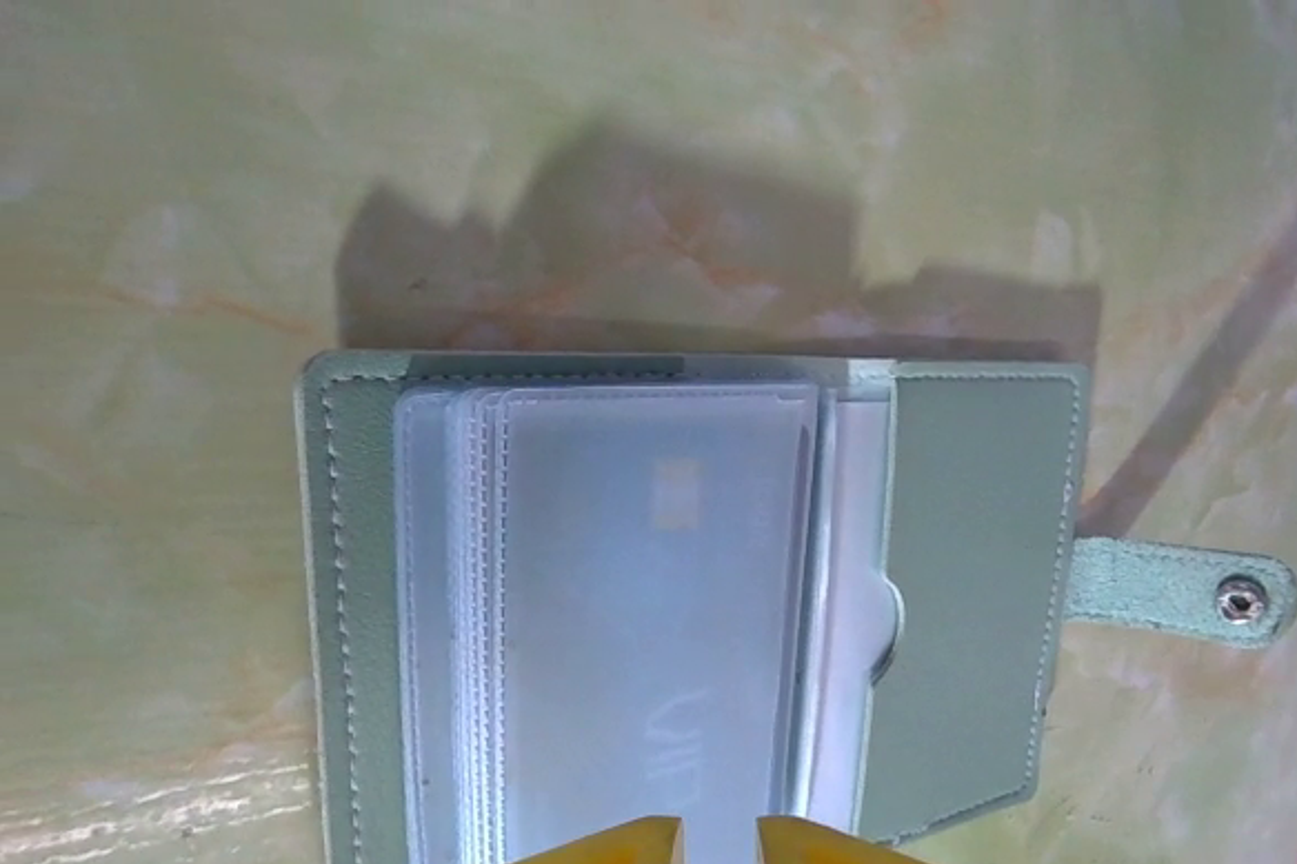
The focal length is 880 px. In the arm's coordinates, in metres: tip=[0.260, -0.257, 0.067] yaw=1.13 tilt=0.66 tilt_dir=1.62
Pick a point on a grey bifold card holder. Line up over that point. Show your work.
Grey bifold card holder: at (711, 589)
Spot straight below the gripper: (563, 683)
Gap right in the picture ≈ 0.026 m
Gap up in the picture ≈ 0.011 m
Picture right, in the arm's axes = (cos(yaw), sin(yaw)) = (cos(1.13), sin(1.13)) = (0.427, 0.904)
Picture up, in the arm's axes = (-sin(yaw), cos(yaw)) = (-0.904, 0.427)
Move = gap right × picture right + gap up × picture up = 0.026 × (0.427, 0.904) + 0.011 × (-0.904, 0.427) = (0.001, 0.028) m
Goal = tip + move = (0.260, -0.257) + (0.001, 0.028) = (0.261, -0.229) m
Length of the move = √(0.001² + 0.028²) = 0.028 m
Lined up to begin with (within 0.02 m)? 0.028 ≥ 0.02, so no
